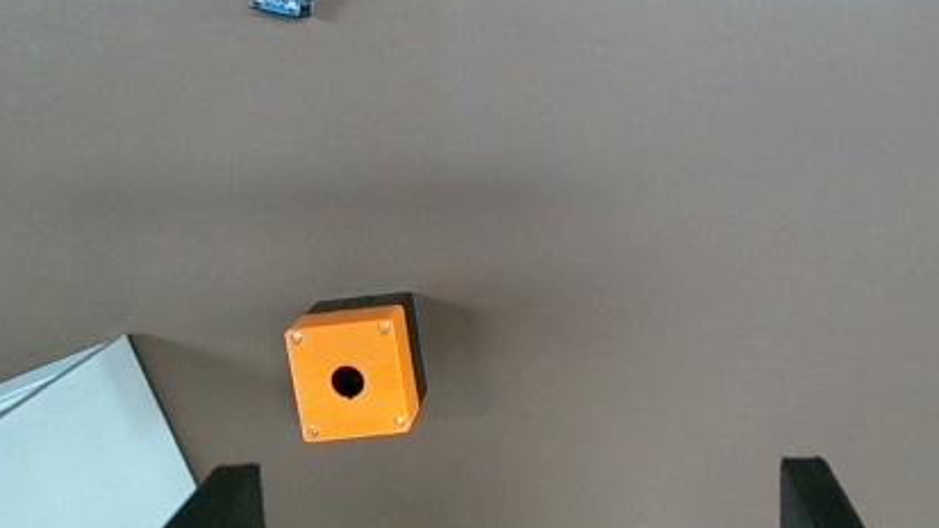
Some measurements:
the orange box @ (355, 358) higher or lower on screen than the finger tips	higher
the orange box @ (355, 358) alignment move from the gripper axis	left 13 centimeters / down 12 centimeters
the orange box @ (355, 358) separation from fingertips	43 centimeters
